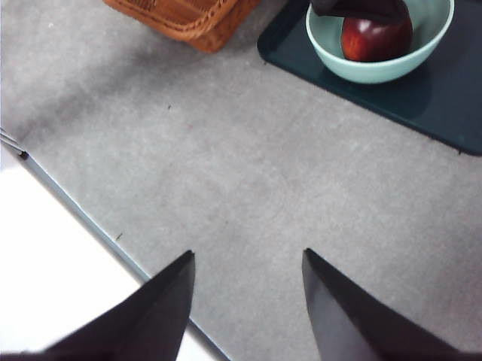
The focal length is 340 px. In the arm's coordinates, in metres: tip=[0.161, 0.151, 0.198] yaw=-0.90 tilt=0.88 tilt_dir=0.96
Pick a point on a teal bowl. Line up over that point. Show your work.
Teal bowl: at (431, 15)
Spot straight below the gripper: (317, 308)
Offset right in the image ≈ 0.127 m
Offset up in the image ≈ 0.239 m
Image right, in the arm's axes = (cos(yaw), sin(yaw)) = (cos(-0.90), sin(-0.90)) = (0.622, -0.783)
Image up, in the arm's axes = (-sin(yaw), cos(yaw)) = (0.783, 0.622)
Move = offset right * image right + offset up * image up = 0.127 * (0.622, -0.783) + 0.239 * (0.783, 0.622) = (0.266, 0.049) m
Goal = tip + move = (0.161, 0.151) + (0.266, 0.049) = (0.427, 0.200) m
Distance to move = sqrt(0.266^2 + 0.049^2) = 0.270 m
Lined up before the move (within 0.02 m)? 0.270 >= 0.02, so no
